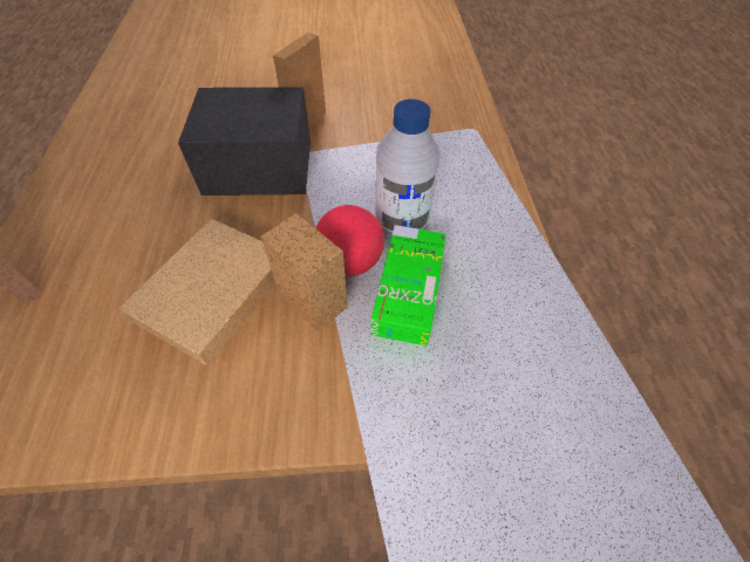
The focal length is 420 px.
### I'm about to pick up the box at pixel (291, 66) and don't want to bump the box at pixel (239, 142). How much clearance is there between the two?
0.2 inches

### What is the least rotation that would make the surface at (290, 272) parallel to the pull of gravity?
0°

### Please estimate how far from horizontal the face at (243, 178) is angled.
90°

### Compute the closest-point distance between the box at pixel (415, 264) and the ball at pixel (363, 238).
0.2 inches

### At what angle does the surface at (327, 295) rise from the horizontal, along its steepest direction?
90°

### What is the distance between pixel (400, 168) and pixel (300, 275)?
5.0 inches

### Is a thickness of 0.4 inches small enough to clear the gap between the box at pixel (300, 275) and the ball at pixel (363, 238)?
no

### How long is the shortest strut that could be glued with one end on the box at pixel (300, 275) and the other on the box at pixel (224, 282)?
0.4 inches

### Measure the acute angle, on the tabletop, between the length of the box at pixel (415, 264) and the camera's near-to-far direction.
11°

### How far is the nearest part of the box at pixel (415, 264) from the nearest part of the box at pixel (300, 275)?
1.1 inches

